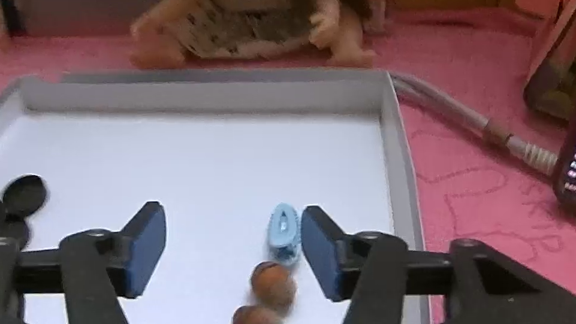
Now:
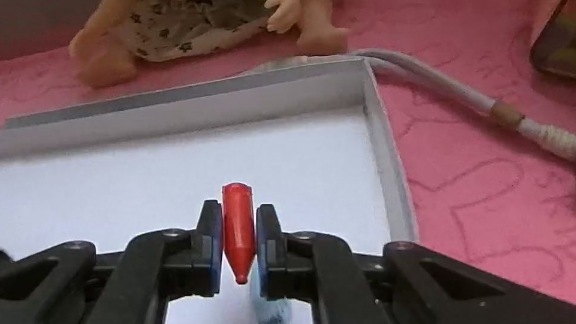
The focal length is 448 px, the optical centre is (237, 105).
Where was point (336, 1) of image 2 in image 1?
[366, 37]
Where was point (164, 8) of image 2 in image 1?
[217, 16]
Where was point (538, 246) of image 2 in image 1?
[517, 234]
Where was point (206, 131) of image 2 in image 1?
[242, 114]
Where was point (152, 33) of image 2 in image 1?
[203, 36]
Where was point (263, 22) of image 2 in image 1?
[303, 39]
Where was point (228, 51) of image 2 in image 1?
[269, 60]
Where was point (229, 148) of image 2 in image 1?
[261, 129]
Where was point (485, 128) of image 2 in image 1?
[479, 145]
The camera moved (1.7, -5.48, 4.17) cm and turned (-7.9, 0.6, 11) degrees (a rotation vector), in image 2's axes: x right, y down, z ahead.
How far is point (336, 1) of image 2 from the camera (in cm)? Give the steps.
Match in image 1: (366, 37)
Lens distortion: small
Without the rotation = (366, 37) rotated by (7.9, -0.6, -11) degrees = (344, -51)
Disparity in y = -51 - 1 = -52 px
Pixels from centre = -51 - 105 = -156 px
Depth = (focal length · move down - pixels from centre · move ahead) / disparity = (448 · (-5.48) - (-156) · 4.17) / (-52) = (-2455.04 - (-650.52)) / (-52) = -1804.52 / (-52) = 34.7 cm
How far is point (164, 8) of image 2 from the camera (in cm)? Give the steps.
Match in image 1: (217, 16)
Lens distortion: small
Without the rotation = (217, 16) rotated by (7.9, -0.6, -11) degrees = (188, -44)
Disparity in y = -44 - 8 = -52 px
Pixels from centre = -44 - 105 = -149 px
Depth = (focal length · move down - pixels from centre · move ahead) / disparity = (448 · (-5.48) - (-149) · 4.17) / (-52) = (-2455.04 - (-621.33)) / (-52) = -1833.71 / (-52) = 35.3 cm
